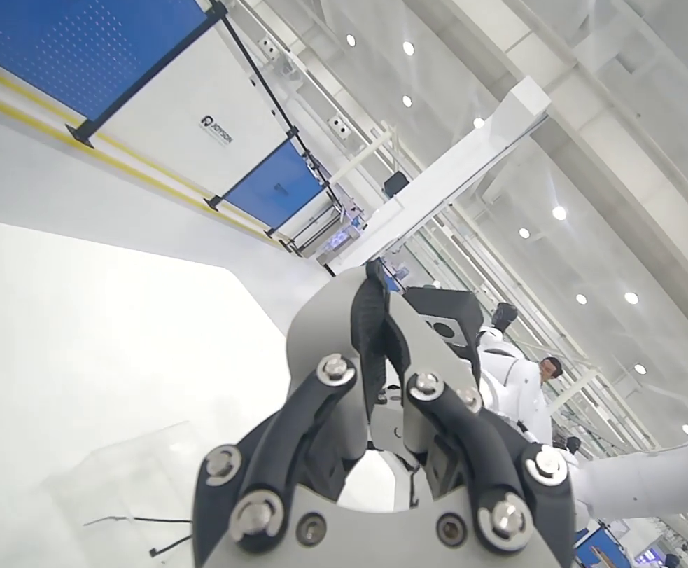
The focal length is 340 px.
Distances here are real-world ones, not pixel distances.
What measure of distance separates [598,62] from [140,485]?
4.803m

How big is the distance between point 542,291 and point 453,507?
6.548 m

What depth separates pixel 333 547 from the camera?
0.054 meters

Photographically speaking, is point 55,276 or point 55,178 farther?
point 55,178

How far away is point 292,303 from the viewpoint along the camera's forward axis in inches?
134.55

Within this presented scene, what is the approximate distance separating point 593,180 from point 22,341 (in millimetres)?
5277

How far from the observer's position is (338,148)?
5.866 m

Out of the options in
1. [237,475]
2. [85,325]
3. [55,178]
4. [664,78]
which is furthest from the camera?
[664,78]

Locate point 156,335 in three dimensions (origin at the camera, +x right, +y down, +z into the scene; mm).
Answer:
(-229, 62, 427)

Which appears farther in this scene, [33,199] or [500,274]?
[500,274]

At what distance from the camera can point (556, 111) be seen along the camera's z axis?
11.444 feet

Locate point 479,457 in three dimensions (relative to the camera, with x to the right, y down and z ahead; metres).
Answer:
(0.029, 0.037, 0.067)

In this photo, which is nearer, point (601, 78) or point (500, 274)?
point (601, 78)

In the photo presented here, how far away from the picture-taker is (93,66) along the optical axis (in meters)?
1.860

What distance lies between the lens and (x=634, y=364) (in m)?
4.911

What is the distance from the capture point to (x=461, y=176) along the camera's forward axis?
4294mm

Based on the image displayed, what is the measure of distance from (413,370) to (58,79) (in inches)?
99.75

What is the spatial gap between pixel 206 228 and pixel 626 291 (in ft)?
18.287

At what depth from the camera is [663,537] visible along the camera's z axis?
12.043ft

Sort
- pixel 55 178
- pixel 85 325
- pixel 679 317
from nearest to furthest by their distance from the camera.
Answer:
pixel 85 325 → pixel 55 178 → pixel 679 317

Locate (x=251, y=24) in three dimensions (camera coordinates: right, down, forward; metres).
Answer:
(-1.554, -4.320, 5.674)

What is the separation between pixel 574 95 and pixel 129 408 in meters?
4.737

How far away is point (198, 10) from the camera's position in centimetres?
194.5
